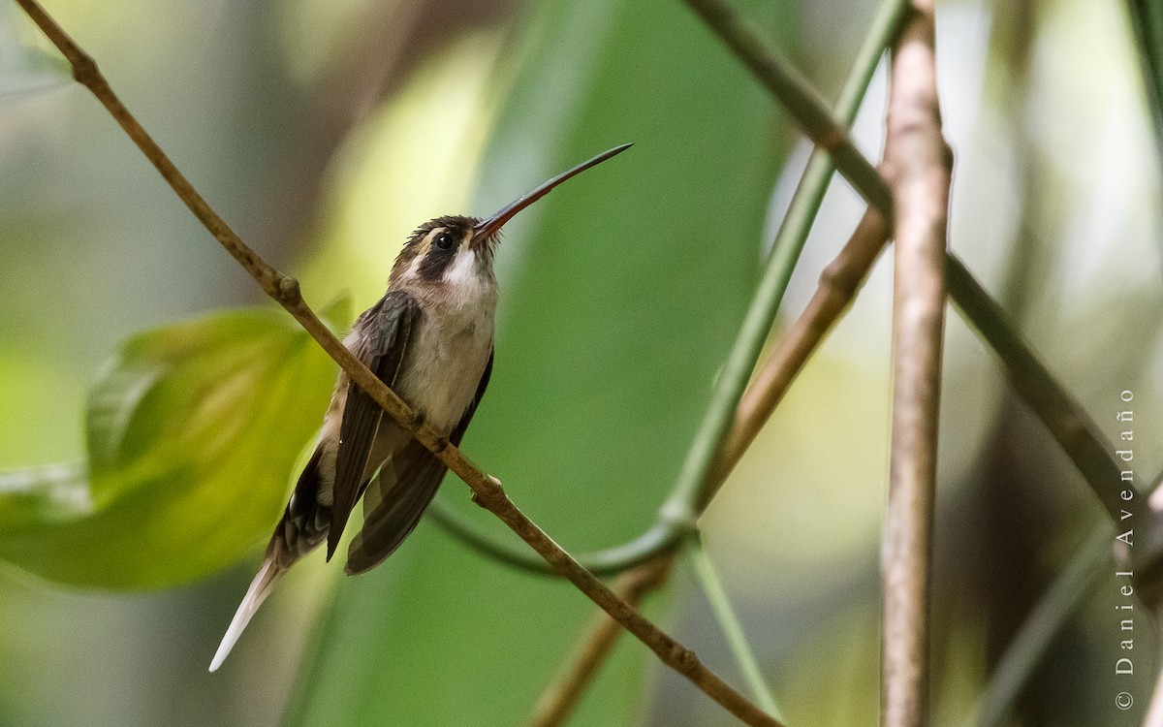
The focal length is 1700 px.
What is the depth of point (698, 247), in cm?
37.6
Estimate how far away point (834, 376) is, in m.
0.42
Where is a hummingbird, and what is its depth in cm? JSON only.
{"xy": [424, 377], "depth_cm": 35.7}
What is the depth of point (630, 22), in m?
0.38
